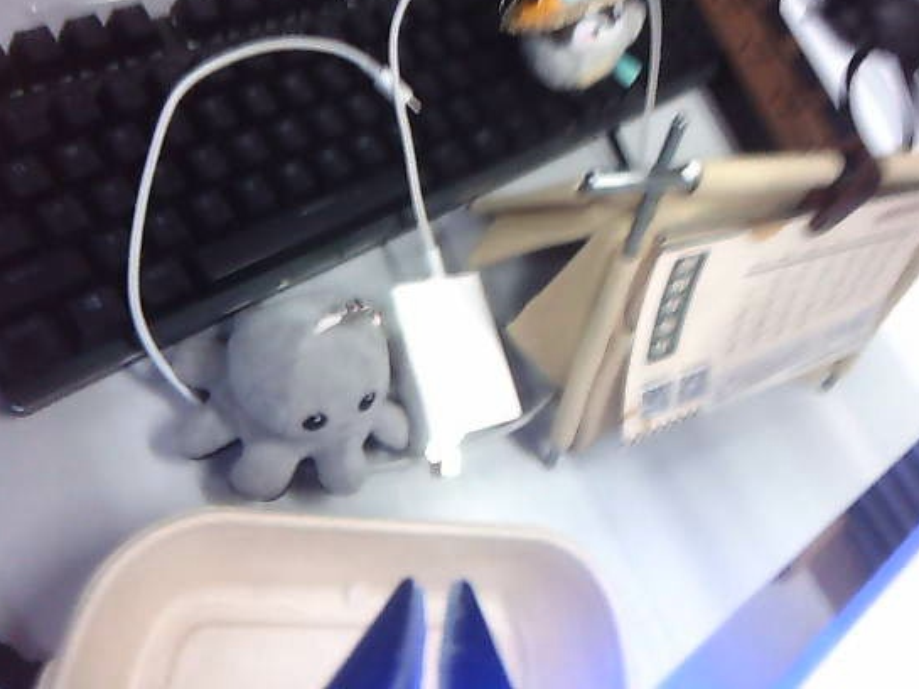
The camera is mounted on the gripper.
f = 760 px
the fluffy octopus seen at (300, 411)/the white adapter seen at (456, 359) closer to jaws ... The fluffy octopus
the paper lunch box seen at (211, 597) L/R ... Left
estimated depth of the paper lunch box seen at (211, 597) ... 278 millimeters
up-down alignment to the paper lunch box seen at (211, 597), tool frame ... Down 153 millimeters
